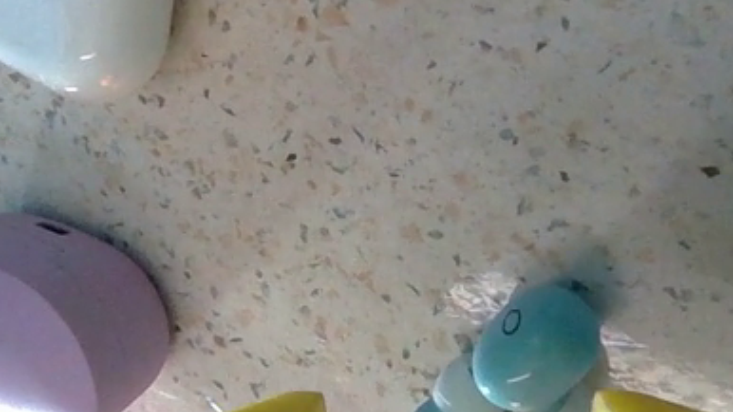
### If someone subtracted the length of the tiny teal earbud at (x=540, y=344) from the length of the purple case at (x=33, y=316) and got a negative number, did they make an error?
Yes.

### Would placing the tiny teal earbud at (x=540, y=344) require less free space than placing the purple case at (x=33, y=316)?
Yes.

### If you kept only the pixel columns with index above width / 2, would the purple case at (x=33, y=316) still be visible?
No.

